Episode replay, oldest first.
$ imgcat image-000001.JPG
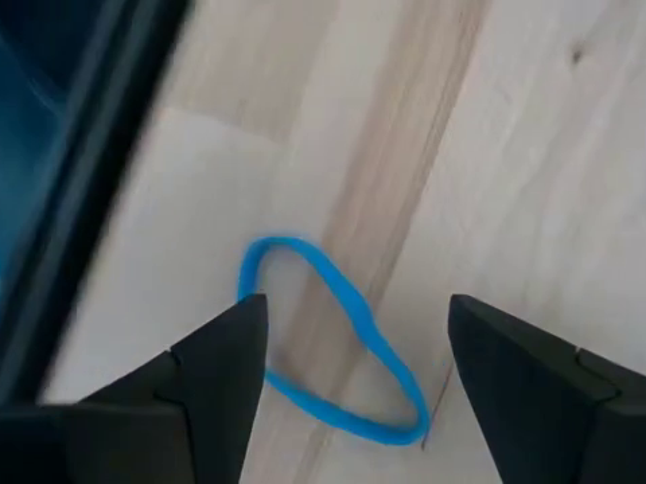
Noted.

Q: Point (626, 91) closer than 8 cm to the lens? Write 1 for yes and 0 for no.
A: 0
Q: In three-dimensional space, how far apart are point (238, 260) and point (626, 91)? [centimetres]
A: Point (626, 91) lies at a distance from point (238, 260) of about 12.9 cm.
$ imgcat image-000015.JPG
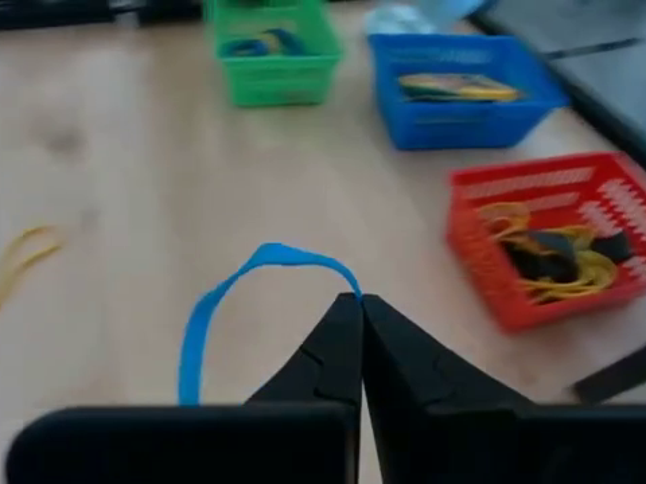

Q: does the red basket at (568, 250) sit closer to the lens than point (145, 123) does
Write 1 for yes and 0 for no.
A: 1
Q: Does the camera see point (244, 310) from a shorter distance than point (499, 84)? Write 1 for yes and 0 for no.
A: 1
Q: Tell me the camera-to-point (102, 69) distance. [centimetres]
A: From the viewpoint of this photo, point (102, 69) is 42.8 cm away.
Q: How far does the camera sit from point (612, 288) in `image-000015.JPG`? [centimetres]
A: Point (612, 288) in `image-000015.JPG` sits 27.2 cm from the camera.
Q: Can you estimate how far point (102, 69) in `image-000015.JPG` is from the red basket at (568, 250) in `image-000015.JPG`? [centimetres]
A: Taking depth into account, the red basket at (568, 250) in `image-000015.JPG` and point (102, 69) in `image-000015.JPG` are 44.0 cm apart.
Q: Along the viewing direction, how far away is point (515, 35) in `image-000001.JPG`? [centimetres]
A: In camera coordinates, point (515, 35) in `image-000001.JPG` has a depth of 13.5 cm.
